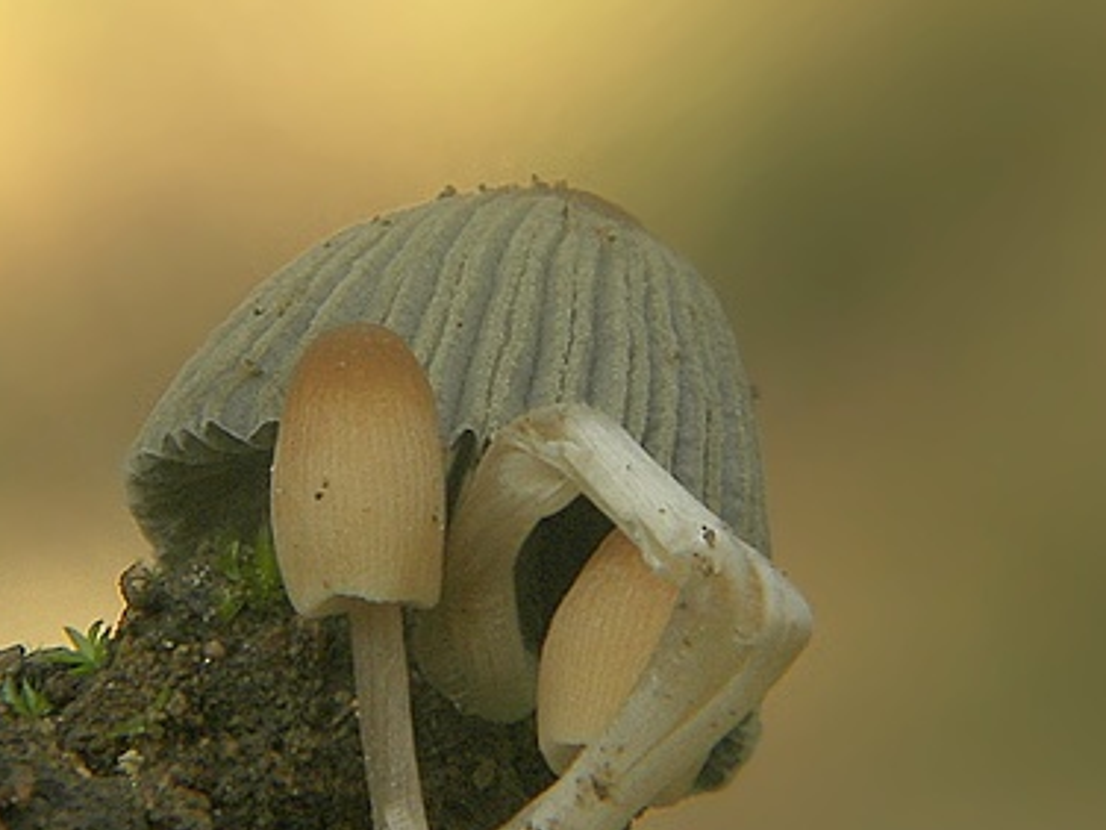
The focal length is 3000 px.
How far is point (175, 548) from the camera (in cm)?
8.0
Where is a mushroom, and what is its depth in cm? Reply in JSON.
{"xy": [527, 522], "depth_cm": 7.1}
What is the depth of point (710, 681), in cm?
6.7
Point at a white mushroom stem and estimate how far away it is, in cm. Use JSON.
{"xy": [598, 784], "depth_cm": 6.7}
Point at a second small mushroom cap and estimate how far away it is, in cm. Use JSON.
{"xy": [357, 475], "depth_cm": 6.8}
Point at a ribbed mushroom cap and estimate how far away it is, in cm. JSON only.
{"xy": [475, 351], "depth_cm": 7.6}
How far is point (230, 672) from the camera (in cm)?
7.6
